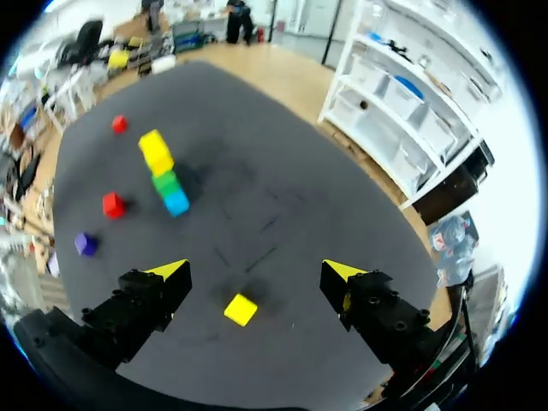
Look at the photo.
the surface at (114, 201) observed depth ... 226 mm
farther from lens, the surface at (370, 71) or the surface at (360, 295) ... the surface at (370, 71)
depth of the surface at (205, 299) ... 213 mm
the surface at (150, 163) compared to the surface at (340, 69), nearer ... the surface at (150, 163)
